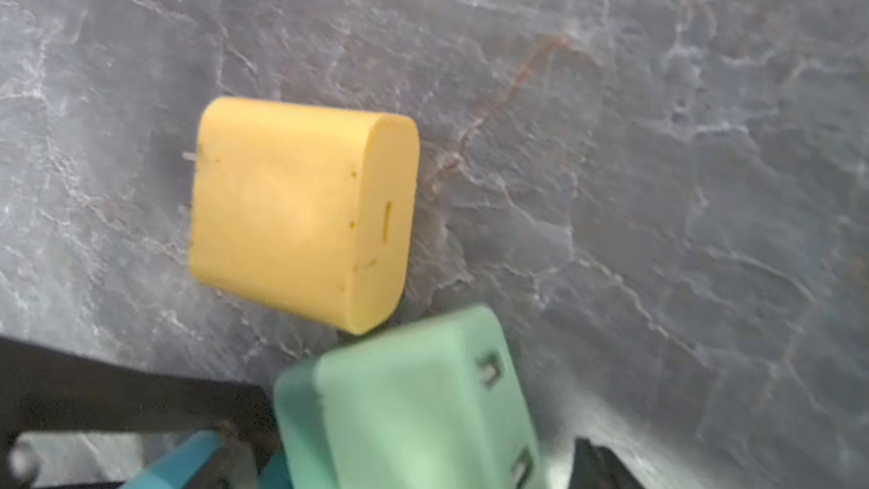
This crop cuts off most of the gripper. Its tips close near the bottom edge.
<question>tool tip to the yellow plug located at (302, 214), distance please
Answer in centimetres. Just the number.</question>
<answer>5.0</answer>
